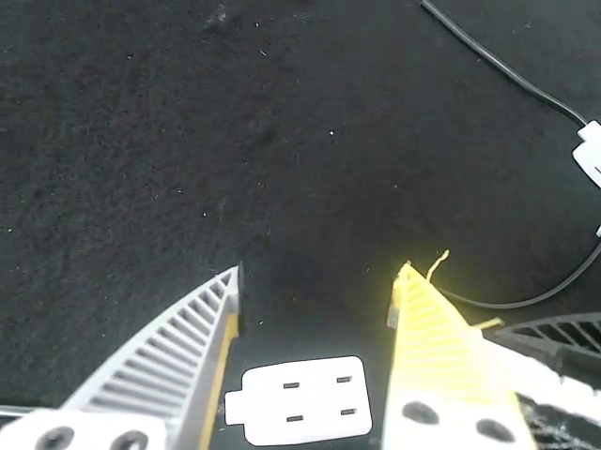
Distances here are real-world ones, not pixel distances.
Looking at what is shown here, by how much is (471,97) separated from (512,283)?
4.78 inches

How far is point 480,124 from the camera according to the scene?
0.266 meters

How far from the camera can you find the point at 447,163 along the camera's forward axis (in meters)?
0.249

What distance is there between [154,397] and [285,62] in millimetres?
223

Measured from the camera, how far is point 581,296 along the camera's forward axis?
229 mm

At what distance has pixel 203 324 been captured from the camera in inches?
3.49

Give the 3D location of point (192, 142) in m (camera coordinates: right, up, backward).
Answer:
(-0.051, 0.040, -0.224)

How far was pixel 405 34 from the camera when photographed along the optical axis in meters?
0.285

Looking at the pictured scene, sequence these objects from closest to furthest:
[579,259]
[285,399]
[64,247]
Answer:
1. [285,399]
2. [64,247]
3. [579,259]

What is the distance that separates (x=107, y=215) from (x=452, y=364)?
0.168 metres

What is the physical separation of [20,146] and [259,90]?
125 mm

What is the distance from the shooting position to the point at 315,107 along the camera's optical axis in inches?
9.76

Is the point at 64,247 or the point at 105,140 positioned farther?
the point at 105,140

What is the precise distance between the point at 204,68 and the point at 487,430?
225 mm

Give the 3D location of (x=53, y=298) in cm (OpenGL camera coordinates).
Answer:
(-10.1, -3.4, -18.3)

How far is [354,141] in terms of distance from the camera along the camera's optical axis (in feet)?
0.800

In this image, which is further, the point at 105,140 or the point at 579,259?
the point at 579,259

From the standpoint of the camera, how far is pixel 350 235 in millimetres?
220

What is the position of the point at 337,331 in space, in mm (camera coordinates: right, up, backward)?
(23, -53, -200)

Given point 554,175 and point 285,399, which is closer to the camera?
point 285,399

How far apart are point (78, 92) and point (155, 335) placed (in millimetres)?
183

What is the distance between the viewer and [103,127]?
0.714ft

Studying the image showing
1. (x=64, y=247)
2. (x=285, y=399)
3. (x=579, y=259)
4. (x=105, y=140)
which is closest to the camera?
(x=285, y=399)
